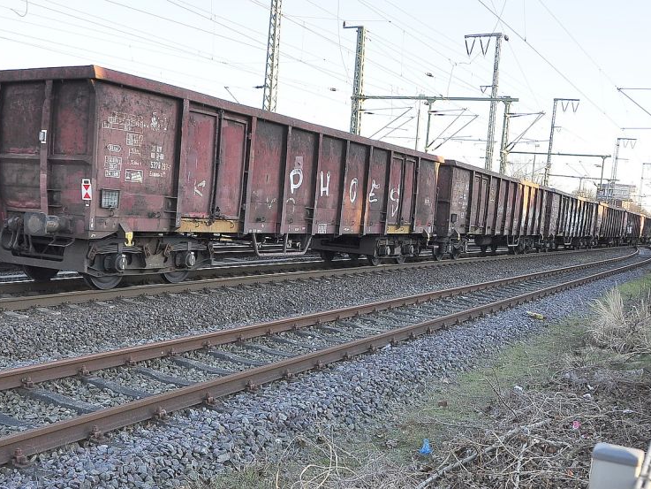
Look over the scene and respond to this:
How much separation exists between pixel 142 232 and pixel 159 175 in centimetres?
94

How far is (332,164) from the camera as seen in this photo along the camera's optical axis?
1304cm

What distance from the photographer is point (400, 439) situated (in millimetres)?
5118

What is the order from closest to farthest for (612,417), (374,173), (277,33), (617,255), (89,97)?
(612,417) < (89,97) < (374,173) < (277,33) < (617,255)

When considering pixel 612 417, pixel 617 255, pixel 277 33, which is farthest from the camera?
pixel 617 255

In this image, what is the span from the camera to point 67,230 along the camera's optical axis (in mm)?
8410

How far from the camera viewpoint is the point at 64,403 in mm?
4981

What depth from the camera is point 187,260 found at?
1026 centimetres

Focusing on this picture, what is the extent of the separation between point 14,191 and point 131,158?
189cm

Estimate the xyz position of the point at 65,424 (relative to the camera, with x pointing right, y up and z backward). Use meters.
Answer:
(-1.88, -1.30, -4.29)

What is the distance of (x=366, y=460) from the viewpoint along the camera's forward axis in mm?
4638

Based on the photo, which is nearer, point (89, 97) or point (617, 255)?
point (89, 97)

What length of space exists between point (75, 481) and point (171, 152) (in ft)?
20.7

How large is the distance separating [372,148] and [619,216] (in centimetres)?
4067

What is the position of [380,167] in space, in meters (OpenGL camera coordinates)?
(1.41, 1.97, -14.79)

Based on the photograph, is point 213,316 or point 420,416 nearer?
point 420,416

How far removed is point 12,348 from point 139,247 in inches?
122

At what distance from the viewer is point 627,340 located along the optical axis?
884 centimetres

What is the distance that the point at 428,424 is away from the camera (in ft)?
17.9

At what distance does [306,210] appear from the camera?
12.4 meters

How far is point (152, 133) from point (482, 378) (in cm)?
600

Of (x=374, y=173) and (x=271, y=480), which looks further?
(x=374, y=173)

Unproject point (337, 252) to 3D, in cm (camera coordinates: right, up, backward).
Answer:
(36, -22, -1625)
